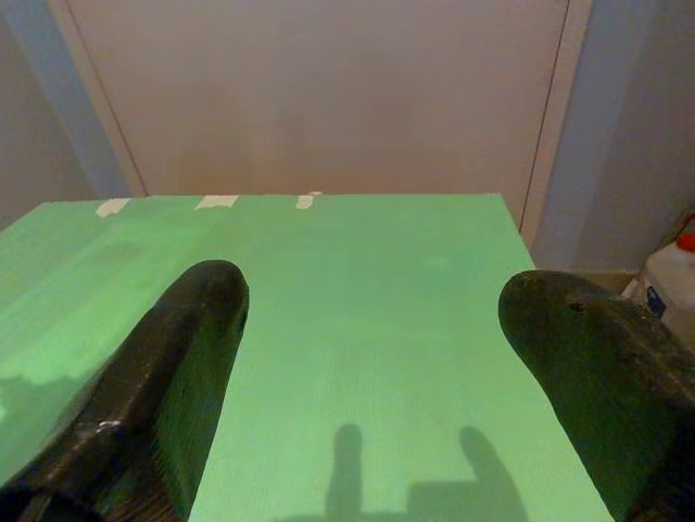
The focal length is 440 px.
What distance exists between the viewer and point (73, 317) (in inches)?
15.82

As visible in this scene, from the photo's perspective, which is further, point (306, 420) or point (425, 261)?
point (425, 261)

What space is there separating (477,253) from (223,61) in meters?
0.663

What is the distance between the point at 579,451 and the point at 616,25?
91.3cm

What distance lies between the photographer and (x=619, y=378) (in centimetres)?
6.7

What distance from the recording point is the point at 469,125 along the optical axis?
867mm

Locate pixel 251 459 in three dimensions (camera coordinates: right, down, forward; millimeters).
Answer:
(-58, 125, 268)

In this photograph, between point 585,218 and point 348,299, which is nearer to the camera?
point 348,299

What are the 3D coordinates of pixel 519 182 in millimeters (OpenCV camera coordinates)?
(366, -154, 918)

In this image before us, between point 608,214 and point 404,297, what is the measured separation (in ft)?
2.498

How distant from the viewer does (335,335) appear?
0.351 meters

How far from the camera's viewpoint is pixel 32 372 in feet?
1.140

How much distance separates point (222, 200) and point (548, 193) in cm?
69.2

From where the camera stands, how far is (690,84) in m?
0.793

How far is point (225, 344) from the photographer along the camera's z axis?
0.087m

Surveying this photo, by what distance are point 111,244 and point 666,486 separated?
55.0 centimetres

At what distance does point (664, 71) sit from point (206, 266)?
3.210 feet

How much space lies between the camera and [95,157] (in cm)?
98.8

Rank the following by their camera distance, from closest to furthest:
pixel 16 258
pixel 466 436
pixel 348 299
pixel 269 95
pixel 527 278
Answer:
pixel 527 278 → pixel 466 436 → pixel 348 299 → pixel 16 258 → pixel 269 95

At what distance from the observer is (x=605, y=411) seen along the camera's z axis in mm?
71

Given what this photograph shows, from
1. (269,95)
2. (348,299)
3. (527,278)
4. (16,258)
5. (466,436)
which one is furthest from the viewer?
(269,95)

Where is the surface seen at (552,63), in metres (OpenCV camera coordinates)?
(0.378, -0.351, 0.796)

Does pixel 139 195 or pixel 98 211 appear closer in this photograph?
pixel 98 211
